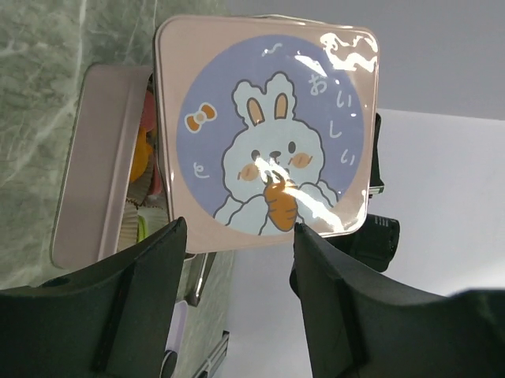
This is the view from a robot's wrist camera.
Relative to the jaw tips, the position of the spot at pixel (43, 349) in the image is lower.
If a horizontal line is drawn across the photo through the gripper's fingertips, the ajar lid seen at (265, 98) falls above it.
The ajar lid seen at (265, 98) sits 123 mm from the gripper's fingertips.
